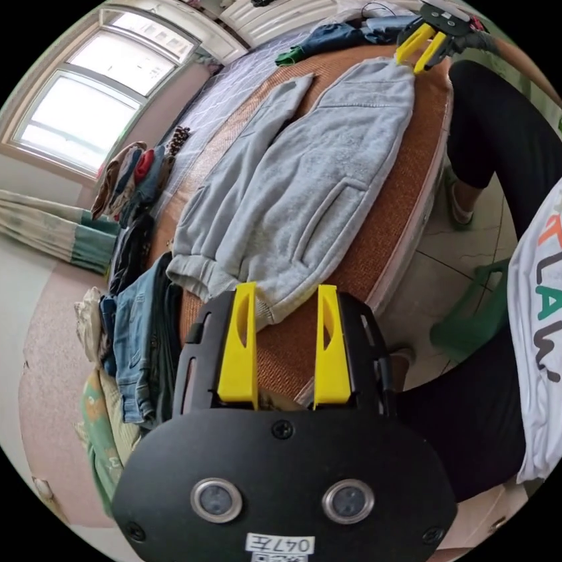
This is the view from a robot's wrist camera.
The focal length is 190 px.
Input: Tell me the distance from the viewpoint to the spot at x=169, y=222.
A: 1081 millimetres B: 414 millimetres C: 669 millimetres D: 256 millimetres
Output: C: 669 millimetres
Input: I need the actual distance from the spot at x=313, y=216 to the spot at x=262, y=311, not the on-screen one.
A: 149 millimetres B: 93 millimetres
Output: A: 149 millimetres
Input: What is the depth value of the spot at x=313, y=216?
A: 245 millimetres B: 130 millimetres
Output: A: 245 millimetres
Input: Distance from camera: which is greater, the spot at x=238, y=237 or the spot at x=262, y=311?
A: the spot at x=262, y=311 B: the spot at x=238, y=237
Output: B: the spot at x=238, y=237
Input: What's the depth to the spot at x=166, y=401?
A: 638 millimetres B: 328 millimetres
Output: B: 328 millimetres
Input: camera distance: the spot at x=379, y=156 less than the spot at x=153, y=284?
A: No B: Yes
Output: B: Yes
Input: What's the straight distance from the spot at x=238, y=237 over to the spot at x=166, y=401?
A: 1129 millimetres B: 668 millimetres C: 395 millimetres
Output: C: 395 millimetres
